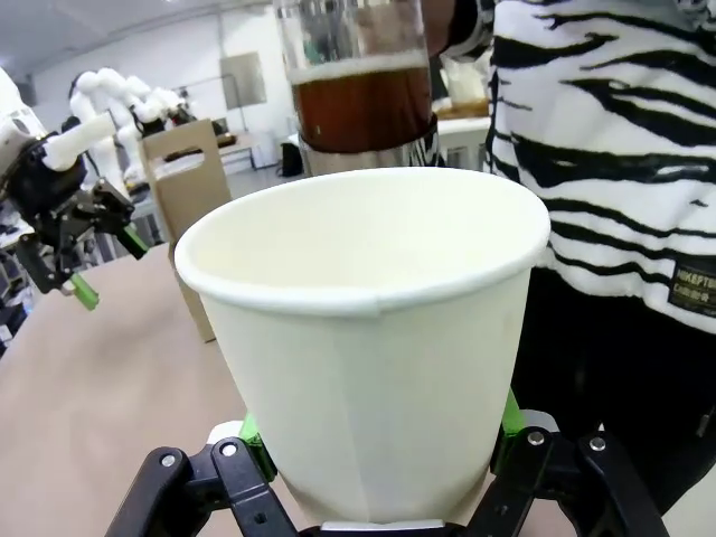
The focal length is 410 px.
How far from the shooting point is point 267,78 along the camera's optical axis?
534.9 cm

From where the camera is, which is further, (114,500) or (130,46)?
(130,46)

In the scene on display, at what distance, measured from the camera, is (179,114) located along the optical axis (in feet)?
6.290

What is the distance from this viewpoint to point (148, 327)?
470 millimetres

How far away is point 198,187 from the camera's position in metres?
0.437

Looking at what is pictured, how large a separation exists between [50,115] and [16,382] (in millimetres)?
5954

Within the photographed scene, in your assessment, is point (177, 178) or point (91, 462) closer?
point (91, 462)

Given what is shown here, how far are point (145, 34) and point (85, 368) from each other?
5.973 meters

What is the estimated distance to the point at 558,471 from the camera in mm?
84

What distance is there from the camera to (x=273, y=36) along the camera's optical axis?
5169 mm

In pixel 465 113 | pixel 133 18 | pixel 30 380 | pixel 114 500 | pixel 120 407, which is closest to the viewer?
pixel 114 500

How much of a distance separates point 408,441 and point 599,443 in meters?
0.053

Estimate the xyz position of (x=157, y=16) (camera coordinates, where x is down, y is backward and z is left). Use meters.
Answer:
(-3.503, -4.172, 2.691)

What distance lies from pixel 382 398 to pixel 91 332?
1.830 ft

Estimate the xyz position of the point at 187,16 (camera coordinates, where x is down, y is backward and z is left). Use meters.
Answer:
(-3.704, -4.566, 2.418)

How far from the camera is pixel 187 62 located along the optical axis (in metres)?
4.837

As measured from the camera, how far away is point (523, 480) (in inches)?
3.17
